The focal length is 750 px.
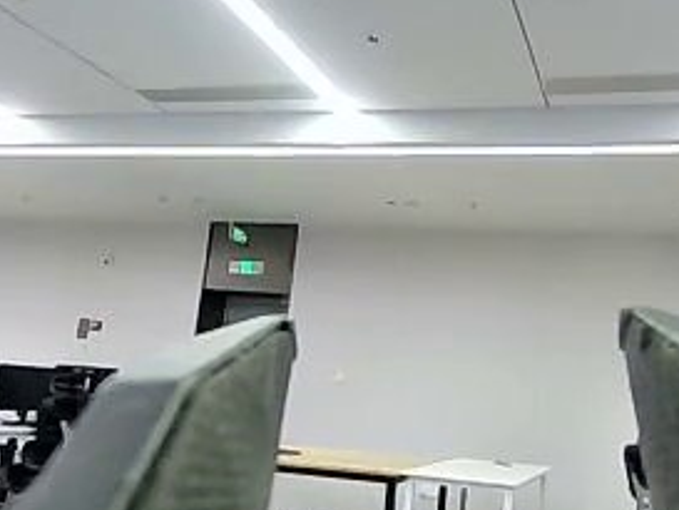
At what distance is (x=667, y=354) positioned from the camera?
76mm

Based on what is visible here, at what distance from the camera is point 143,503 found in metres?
0.068

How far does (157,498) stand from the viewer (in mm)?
69

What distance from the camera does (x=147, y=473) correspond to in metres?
0.069

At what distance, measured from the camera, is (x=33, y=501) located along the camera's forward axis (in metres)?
0.071

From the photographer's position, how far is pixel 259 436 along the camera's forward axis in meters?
0.088

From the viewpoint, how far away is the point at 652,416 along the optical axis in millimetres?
81
